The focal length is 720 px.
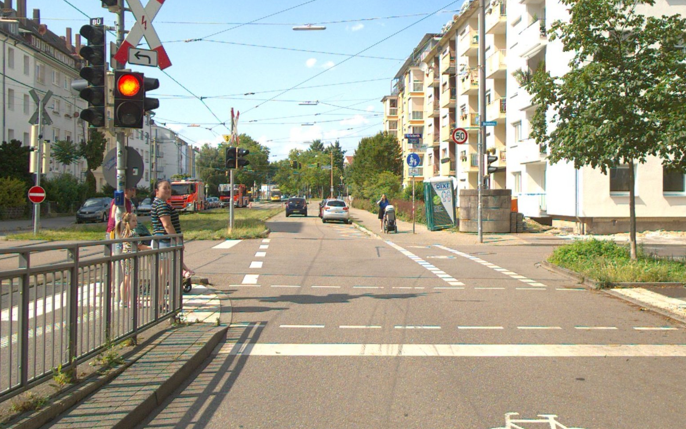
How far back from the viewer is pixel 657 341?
24.6 feet

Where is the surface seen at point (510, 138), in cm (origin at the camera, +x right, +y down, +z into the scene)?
(988, -428, 4206)

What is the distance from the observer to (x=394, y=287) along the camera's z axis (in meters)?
12.2

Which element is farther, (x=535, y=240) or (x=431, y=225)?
(x=431, y=225)

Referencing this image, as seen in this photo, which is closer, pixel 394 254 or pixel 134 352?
pixel 134 352

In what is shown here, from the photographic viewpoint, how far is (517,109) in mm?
40665

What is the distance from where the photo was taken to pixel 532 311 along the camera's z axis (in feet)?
31.1

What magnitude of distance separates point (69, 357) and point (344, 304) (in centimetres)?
537

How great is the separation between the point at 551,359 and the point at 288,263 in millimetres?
10138

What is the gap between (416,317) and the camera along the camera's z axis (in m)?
9.12

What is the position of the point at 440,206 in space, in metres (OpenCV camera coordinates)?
(4.40, -0.34, 32.39)

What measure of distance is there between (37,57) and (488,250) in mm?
56892

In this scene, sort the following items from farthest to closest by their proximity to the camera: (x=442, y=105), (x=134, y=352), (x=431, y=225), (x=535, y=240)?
(x=442, y=105) > (x=431, y=225) > (x=535, y=240) > (x=134, y=352)

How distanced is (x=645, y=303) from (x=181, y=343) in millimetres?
6707

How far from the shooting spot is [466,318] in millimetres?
8995

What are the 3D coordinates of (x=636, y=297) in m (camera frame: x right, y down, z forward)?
(4.45, 1.21, 10.80)

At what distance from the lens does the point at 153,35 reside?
33.8 ft

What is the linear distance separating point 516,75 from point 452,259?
2304 centimetres

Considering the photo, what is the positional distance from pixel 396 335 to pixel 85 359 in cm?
353

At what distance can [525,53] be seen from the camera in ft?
123

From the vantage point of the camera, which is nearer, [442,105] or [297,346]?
[297,346]

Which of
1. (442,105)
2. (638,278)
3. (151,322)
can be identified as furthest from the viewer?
(442,105)

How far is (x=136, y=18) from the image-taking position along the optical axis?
10233mm
